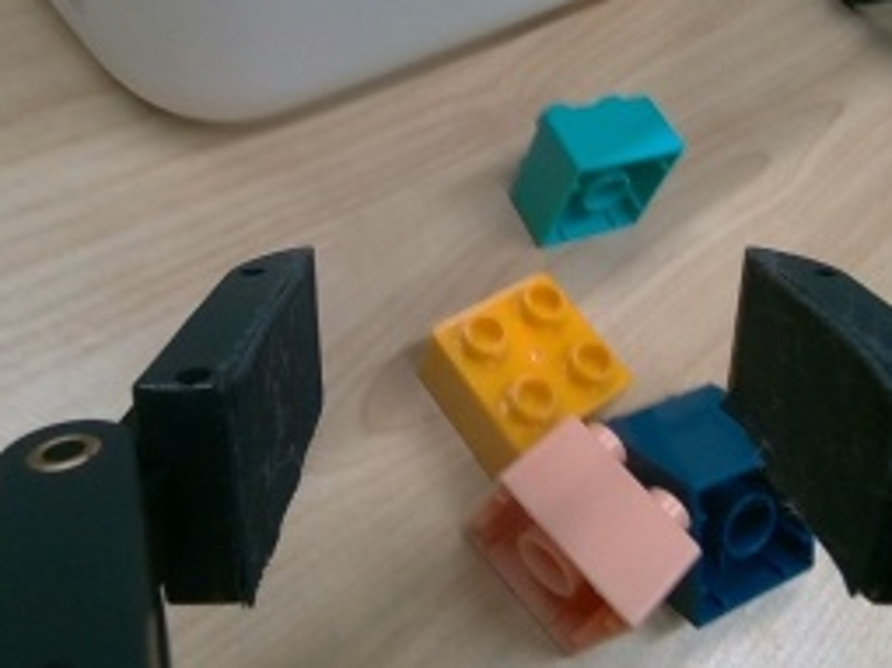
Operator: Which lies at a shorter distance from the camera: the pink brick at (x=585, y=529) or the orange brick at (x=519, y=365)?
Robot: The pink brick
Operator: Is the teal brick at (x=596, y=166) small enough across to fit a 9.2 cm opening? (Y/N)
Robot: Y
Operator: closer to camera: the dark blue brick at (x=718, y=519) or the teal brick at (x=596, y=166)?
Robot: The dark blue brick
